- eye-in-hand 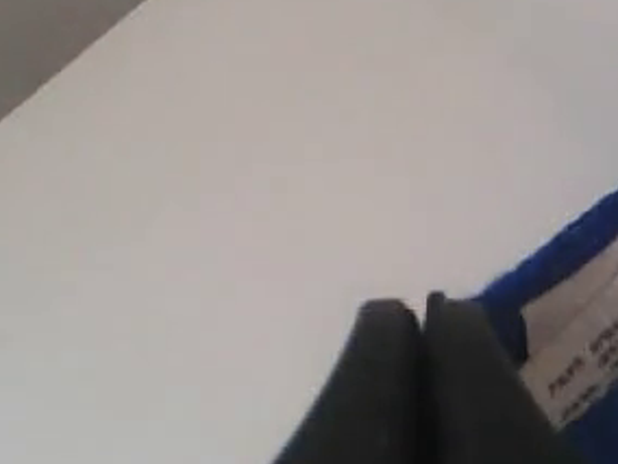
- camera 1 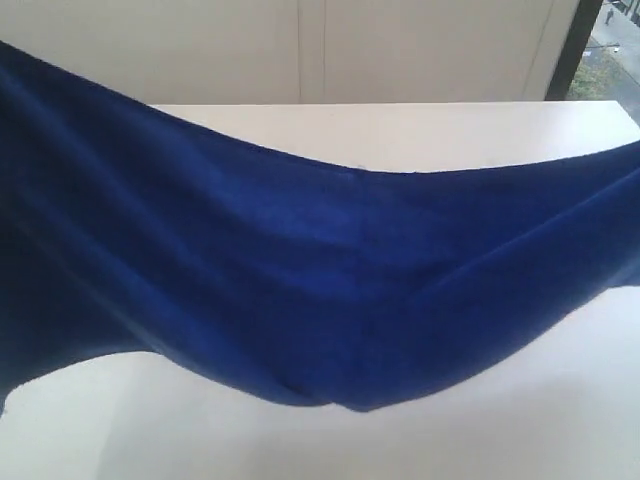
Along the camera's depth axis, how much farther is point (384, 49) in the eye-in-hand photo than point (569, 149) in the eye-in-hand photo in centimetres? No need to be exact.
9 centimetres.

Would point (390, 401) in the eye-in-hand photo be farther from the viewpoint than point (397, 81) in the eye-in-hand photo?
No.

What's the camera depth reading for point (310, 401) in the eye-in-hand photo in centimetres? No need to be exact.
57 centimetres.

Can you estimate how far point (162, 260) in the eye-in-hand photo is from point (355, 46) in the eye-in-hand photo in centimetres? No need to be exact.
18 centimetres.

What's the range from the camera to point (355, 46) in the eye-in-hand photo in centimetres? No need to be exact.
67 centimetres.

